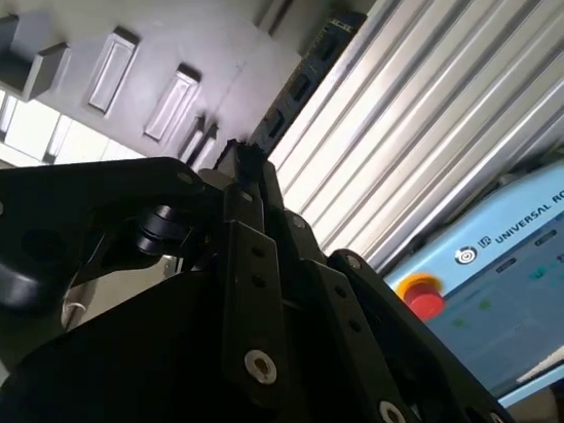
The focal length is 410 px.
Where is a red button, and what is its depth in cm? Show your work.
Position in the image: (423, 298)
Opposite edges: (411, 286), (438, 313)
Size in the image = √((438 - 411)² + (313 - 286)²) = 38 px
Real size ≈ 3.0 cm
Distance from the camera = focal length × real size / size in the image = 410 × 3.0 / 38 = 32.4 cm
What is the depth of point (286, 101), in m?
0.152
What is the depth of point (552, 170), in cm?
29.3
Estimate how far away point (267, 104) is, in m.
0.290
